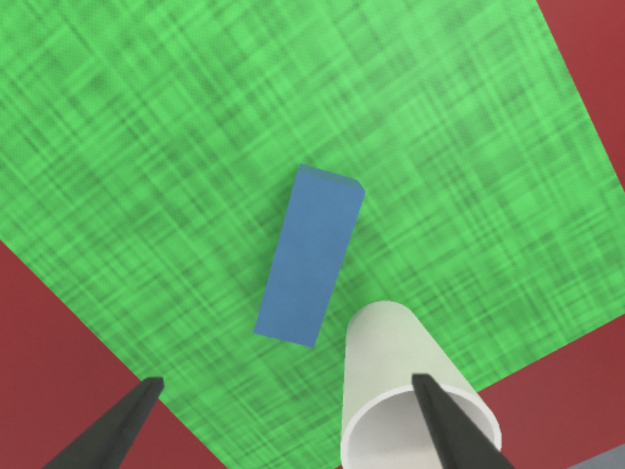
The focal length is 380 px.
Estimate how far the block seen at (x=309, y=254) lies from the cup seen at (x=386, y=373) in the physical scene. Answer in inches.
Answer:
The real-world distance between the cup seen at (x=386, y=373) and the block seen at (x=309, y=254) is approximately 3 inches.
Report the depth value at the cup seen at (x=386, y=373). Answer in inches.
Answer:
The camera is separated from the cup seen at (x=386, y=373) by 7 inches.
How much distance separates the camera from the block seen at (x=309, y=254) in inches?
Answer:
The distance between the camera and the block seen at (x=309, y=254) comes out to 8 inches.
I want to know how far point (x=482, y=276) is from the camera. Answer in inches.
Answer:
From the lens, point (x=482, y=276) is about 10 inches away.
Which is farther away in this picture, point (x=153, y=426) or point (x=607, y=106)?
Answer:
In terms of distance to the camera, between point (x=153, y=426) and point (x=607, y=106) the larger belongs to point (x=153, y=426).
